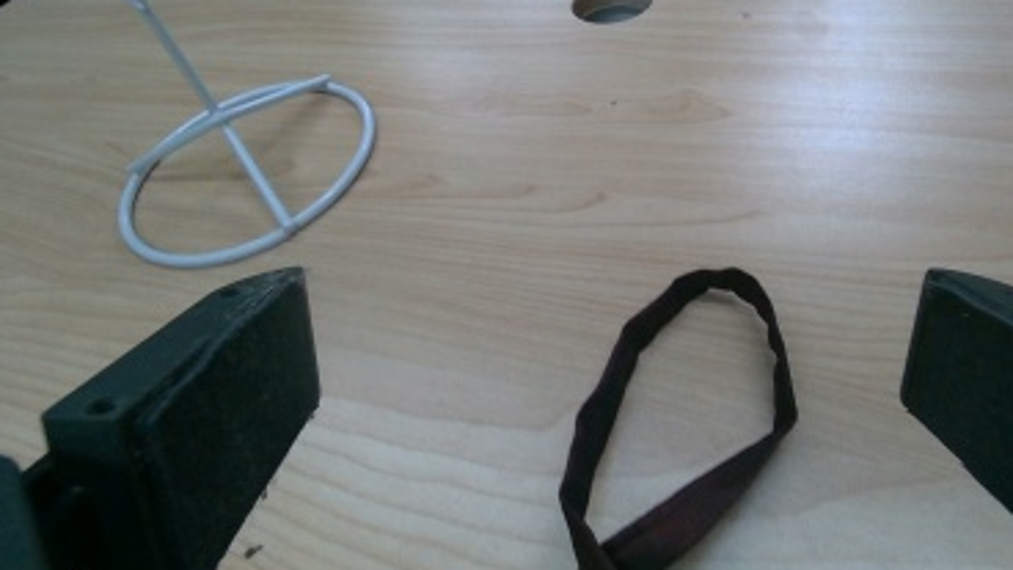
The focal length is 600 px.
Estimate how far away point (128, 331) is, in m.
0.256
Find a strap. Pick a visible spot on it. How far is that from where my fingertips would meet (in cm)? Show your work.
Where the fingertips would meet: pixel (607, 290), depth ~ 11.2 cm
Strap: pixel (640, 549), depth ~ 16.8 cm
Forward = object depth - fingertip depth = 16.8 - 11.2 = 5.6 cm
Right of the fingertips ~ 1.4 cm
Down from the fingertips ~ 7.6 cm
Distance = sqrt(forward**2 + right**2 + down**2) = sqrt(5.6**2 + 1.4**2 + 7.6**2) = 9.5 cm
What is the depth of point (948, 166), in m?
0.241
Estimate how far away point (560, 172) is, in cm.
27.5
